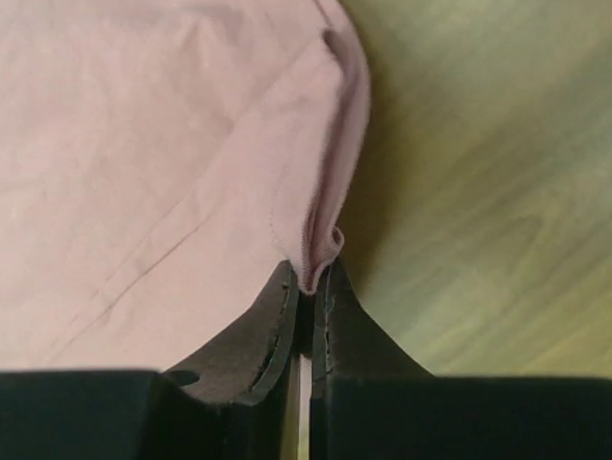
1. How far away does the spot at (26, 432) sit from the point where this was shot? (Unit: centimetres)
3.3 cm
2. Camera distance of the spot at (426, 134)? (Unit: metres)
0.212 m
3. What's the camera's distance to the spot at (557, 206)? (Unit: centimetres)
20.4 cm
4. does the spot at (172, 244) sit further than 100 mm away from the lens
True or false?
true
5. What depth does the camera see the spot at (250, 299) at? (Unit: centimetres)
23.9 cm
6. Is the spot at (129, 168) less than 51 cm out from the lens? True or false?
true
